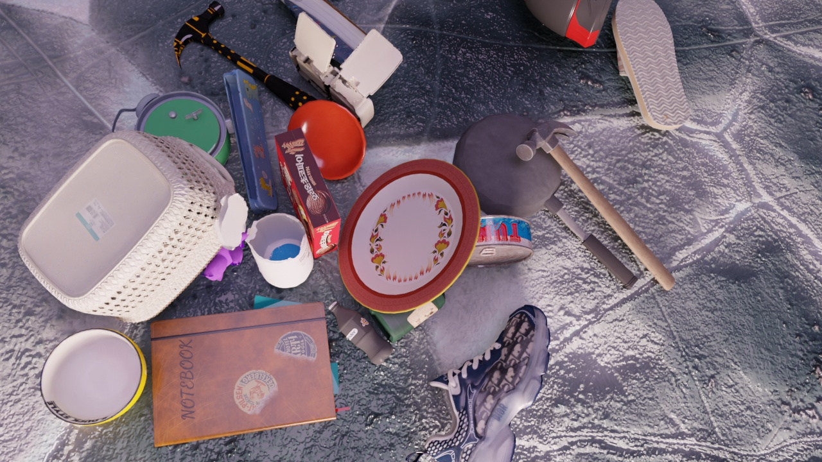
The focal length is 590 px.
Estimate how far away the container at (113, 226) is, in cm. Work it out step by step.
Edge pixels: (199, 147), (66, 306)
Actual size ≈ 26.0 cm
Size in the image = √((199 − 66)² + (306 − 147)²) = 207 px
Distance = focal length × actual size ÷ size in the image = 590 × 26.0 ÷ 207 = 74.1 cm
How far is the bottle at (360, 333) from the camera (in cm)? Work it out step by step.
Edge pixels: (331, 304), (386, 358)
Actual size ≈ 10.9 cm
Size in the image = √((386 − 331)² + (358 − 304)²) = 77 px
Distance = focal length × actual size ÷ size in the image = 590 × 10.9 ÷ 77 = 83.5 cm
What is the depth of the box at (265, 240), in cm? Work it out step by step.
Edge pixels: (220, 201), (310, 273)
Actual size ≈ 15.3 cm
Size in the image = √((310 − 220)² + (273 − 201)²) = 115 px
Distance = focal length × actual size ÷ size in the image = 590 × 15.3 ÷ 115 = 78.5 cm
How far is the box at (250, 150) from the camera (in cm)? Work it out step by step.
Edge pixels: (237, 70), (266, 211)
Actual size ≈ 21.0 cm
Size in the image = √((266 − 237)² + (211 − 70)²) = 144 px
Distance = focal length × actual size ÷ size in the image = 590 × 21.0 ÷ 144 = 86.0 cm
